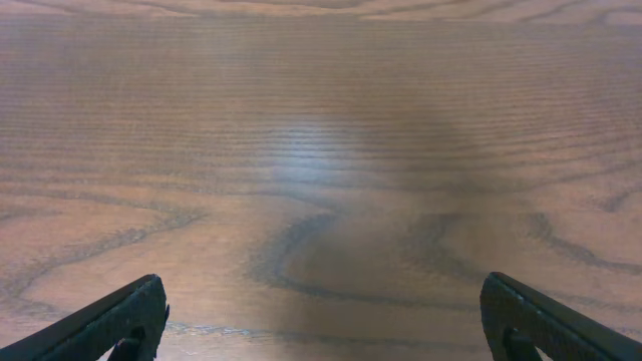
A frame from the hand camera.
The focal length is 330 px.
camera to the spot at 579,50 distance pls ~27.2 centimetres.
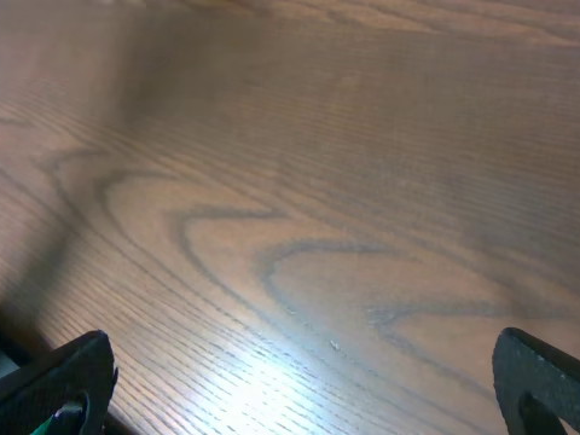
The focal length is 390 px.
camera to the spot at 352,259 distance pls ~27.9 centimetres.
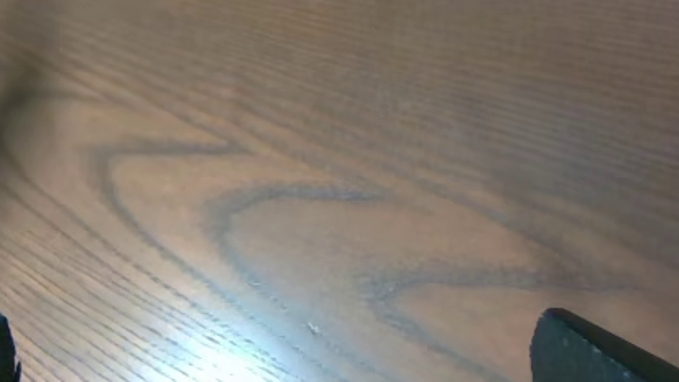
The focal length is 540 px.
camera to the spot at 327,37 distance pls ~30.5 centimetres.
